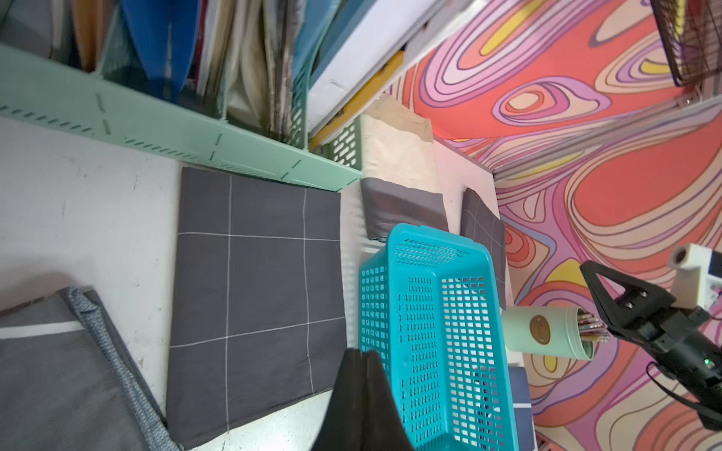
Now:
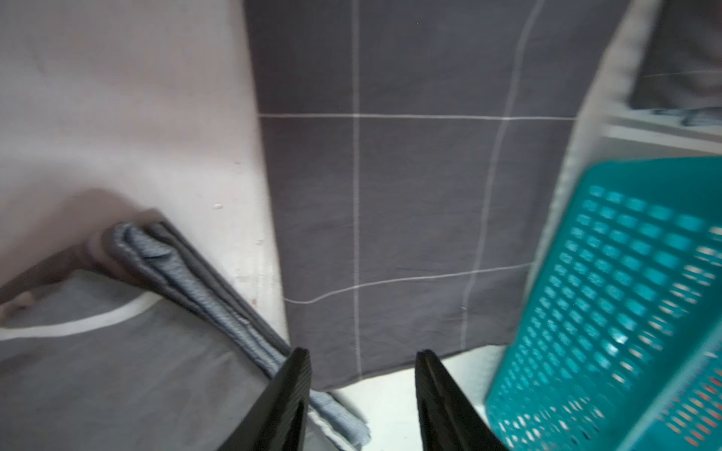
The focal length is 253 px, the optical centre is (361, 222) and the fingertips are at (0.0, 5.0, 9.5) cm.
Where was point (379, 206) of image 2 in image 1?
[242, 280]
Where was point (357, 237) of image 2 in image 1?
[228, 300]
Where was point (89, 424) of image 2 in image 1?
out of view
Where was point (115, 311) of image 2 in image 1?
[63, 323]
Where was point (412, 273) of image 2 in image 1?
[266, 326]
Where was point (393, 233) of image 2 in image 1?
[251, 297]
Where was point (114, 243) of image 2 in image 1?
[67, 293]
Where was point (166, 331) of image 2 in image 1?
[82, 351]
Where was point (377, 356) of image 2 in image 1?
[243, 403]
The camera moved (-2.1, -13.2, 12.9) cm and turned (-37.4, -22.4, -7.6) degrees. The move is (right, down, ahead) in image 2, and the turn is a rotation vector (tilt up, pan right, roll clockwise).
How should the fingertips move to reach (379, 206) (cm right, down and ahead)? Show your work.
In image 1: (242, 280)
Lens distortion: small, but non-square pixels can throw off triangulation
Depth ≈ 14.8 cm
Right of the camera = (x − centre x) × depth / focal length = (379 − 361) × 14.8 / 253 = 1.1 cm
Down from the camera = (y − centre y) × depth / focal length = (206 − 222) × 14.8 / 253 = -0.9 cm
From the fingertips = (right, down, depth) − fingertips = (1.1, -0.9, 14.8) − (0.0, 5.0, 9.5) = (1.1, -5.9, 5.3) cm
Between the fingers? no
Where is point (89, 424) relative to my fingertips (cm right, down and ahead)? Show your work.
In image 1: out of view, so can't triangulate
Depth ≈ 13.5 cm
Right of the camera ≈ -14.6 cm
Down from the camera ≈ 10.1 cm
From the fingertips = (right, down, depth) − fingertips = (-14.6, 10.1, 13.5) − (0.0, 5.0, 9.5) = (-14.6, 5.1, 4.0) cm
Between the fingers? no
